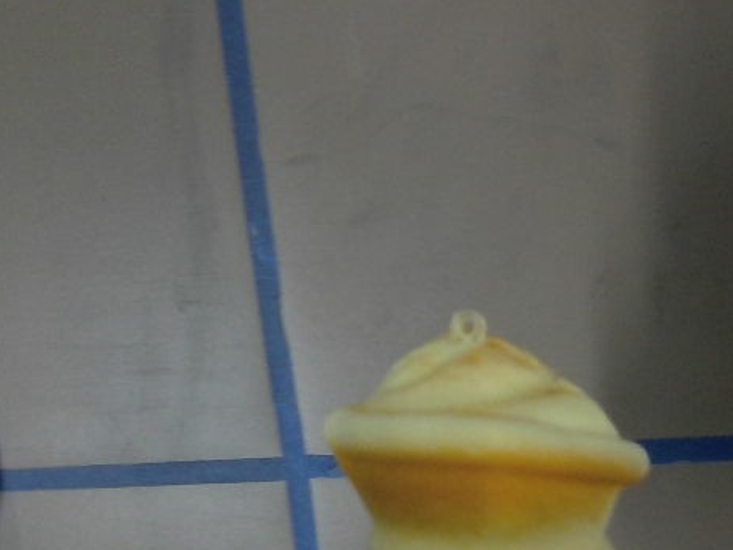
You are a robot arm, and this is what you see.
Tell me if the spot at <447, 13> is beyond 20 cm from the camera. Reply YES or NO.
YES

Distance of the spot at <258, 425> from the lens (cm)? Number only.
29.7

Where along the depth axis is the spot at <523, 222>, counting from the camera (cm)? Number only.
26.5

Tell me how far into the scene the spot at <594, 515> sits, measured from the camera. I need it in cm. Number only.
11.3

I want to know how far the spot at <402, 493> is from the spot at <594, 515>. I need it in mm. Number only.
31

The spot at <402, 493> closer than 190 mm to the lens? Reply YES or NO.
YES

